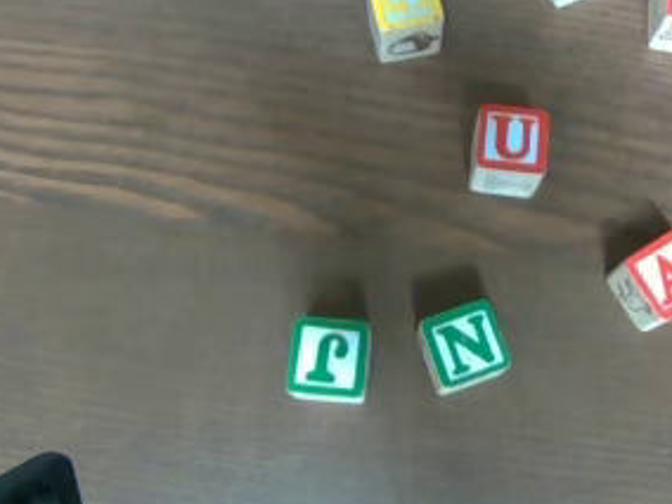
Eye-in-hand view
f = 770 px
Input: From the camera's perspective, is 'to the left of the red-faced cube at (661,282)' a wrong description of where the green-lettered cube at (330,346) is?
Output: no
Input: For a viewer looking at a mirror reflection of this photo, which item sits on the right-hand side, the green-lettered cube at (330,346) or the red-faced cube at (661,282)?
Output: the green-lettered cube
